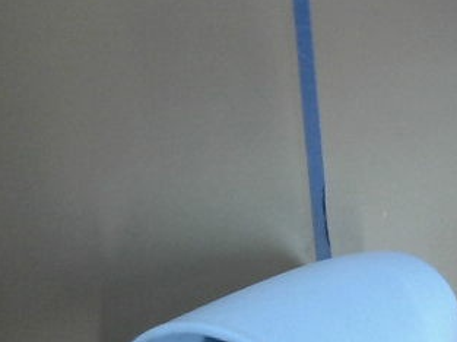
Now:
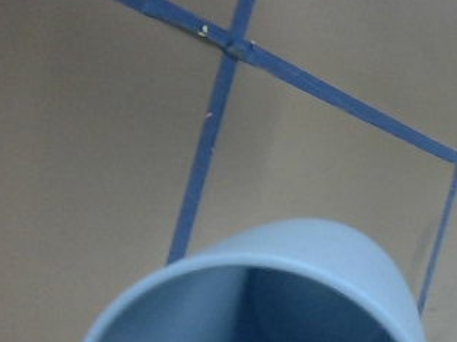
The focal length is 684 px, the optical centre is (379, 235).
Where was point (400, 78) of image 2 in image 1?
out of view
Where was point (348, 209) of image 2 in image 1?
[448, 28]
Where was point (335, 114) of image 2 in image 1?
out of view
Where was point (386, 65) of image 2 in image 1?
out of view
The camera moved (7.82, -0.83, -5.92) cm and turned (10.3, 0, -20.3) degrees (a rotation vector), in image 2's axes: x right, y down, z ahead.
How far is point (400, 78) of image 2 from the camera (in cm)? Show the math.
Match in image 1: out of view, so can't triangulate
Depth ~ 43.3 cm
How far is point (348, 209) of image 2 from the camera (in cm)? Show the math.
Match in image 1: (448, 28)
Lens distortion: small
With the camera's turn undone = (448, 28) rotated by (-10.3, 0, 20.3) degrees = (490, 189)
Shift in x = 490 - 348 = 142 px
Pixels from centre = 490 - 379 = 111 px
Depth = (focal length * move right - pixels from centre * move ahead) / shift = (684 * 7.82 - 111 * (-5.92)) / 142 = (5348.88 - (-657.12)) / 142 = 6006 / 142 = 42.3 cm
